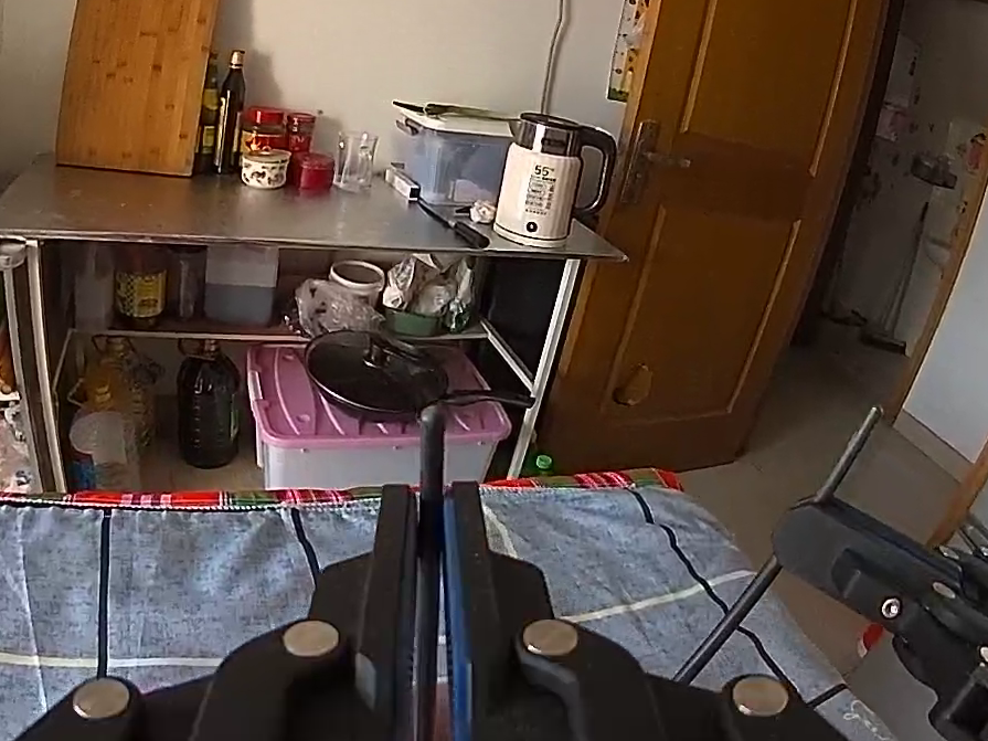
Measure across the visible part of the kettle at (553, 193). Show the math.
Real size ≈ 24.1 cm
Edges: (544, 245), (568, 119)
Apparent size = sqrt((568 - 544)^2 + (245 - 119)^2) = 128 px
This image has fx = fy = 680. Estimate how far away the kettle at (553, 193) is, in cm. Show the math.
Distance from the camera = focal length * real size / apparent size = 680 * 24.1 / 128 = 128.0 cm
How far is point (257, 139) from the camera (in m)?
1.365
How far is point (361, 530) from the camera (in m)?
0.541
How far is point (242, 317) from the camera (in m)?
1.469
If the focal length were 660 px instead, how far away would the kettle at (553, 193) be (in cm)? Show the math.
Distance from the camera = focal length * real size / apparent size = 660 * 24.1 / 128 = 124.3 cm
